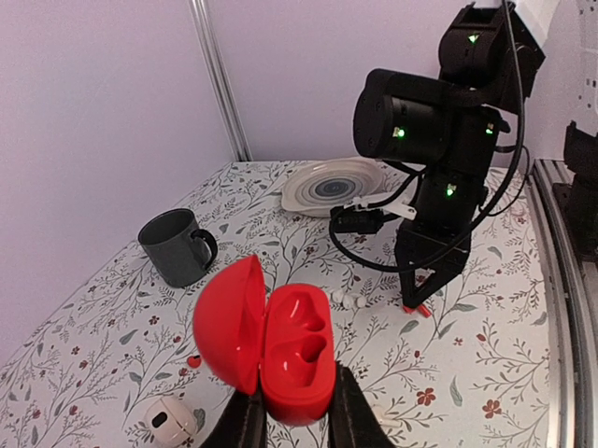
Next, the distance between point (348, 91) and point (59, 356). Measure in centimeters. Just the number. 73.0
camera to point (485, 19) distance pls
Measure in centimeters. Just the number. 18.8
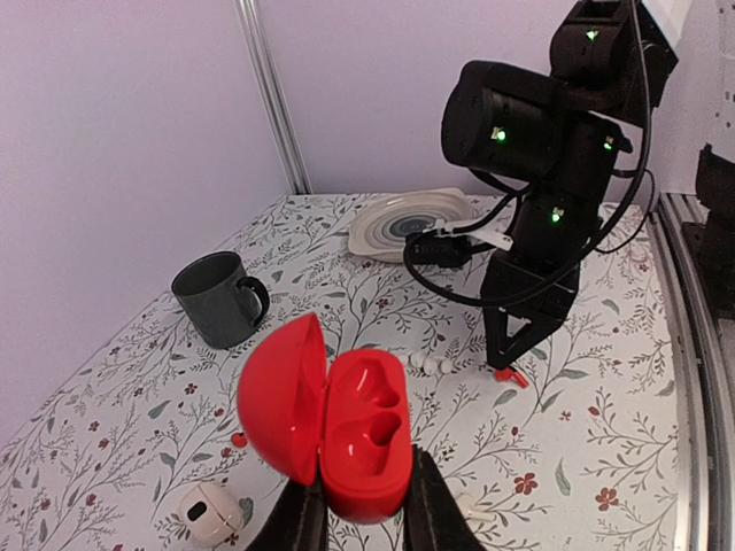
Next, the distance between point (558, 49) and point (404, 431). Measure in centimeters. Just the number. 26.6
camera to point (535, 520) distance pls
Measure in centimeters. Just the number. 21.3
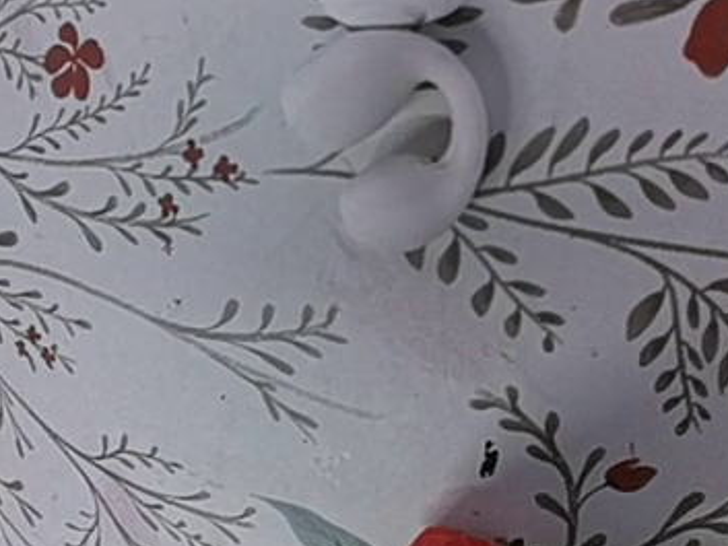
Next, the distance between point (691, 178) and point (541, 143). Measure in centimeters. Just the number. 1.9
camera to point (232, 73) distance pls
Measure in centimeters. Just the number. 9.9
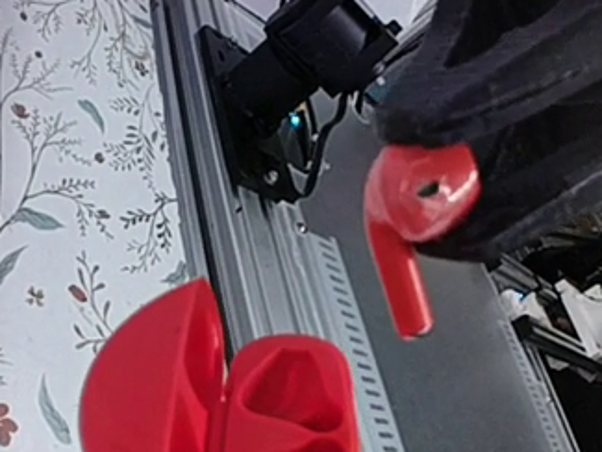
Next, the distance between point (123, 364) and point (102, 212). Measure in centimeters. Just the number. 27.5
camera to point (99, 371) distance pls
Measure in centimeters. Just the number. 8.3
